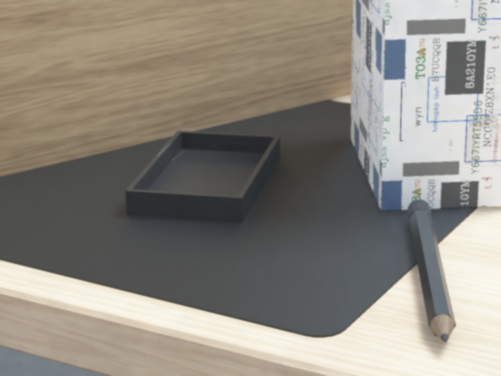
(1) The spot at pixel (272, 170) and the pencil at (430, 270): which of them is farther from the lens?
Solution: The spot at pixel (272, 170).
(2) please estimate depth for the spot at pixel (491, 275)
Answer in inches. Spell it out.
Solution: Twenty-one inches.
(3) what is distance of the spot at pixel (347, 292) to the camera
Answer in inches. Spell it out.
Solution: Twenty inches.
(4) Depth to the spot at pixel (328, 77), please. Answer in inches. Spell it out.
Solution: Thirty inches.
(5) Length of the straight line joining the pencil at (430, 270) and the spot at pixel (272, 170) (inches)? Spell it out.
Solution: Six inches.
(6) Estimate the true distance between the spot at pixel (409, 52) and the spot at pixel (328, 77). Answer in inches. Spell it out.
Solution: Eight inches.
